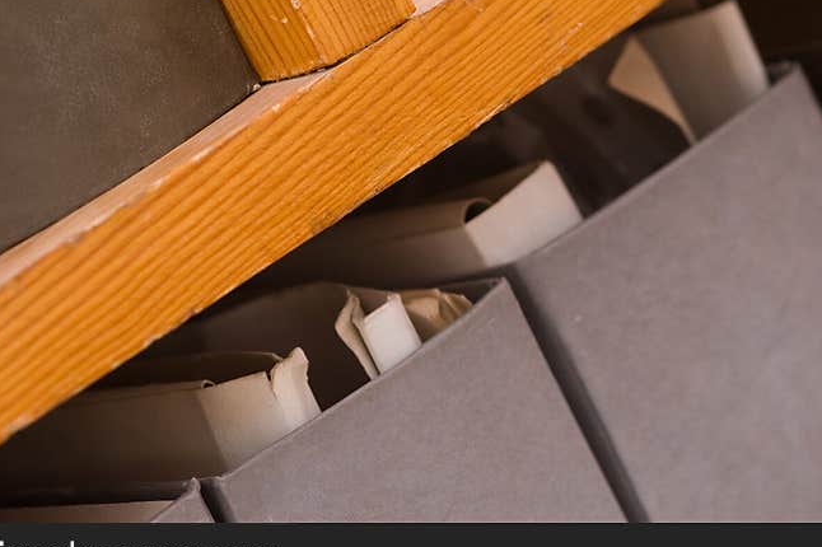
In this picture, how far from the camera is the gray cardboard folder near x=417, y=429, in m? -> 0.600 metres or so.
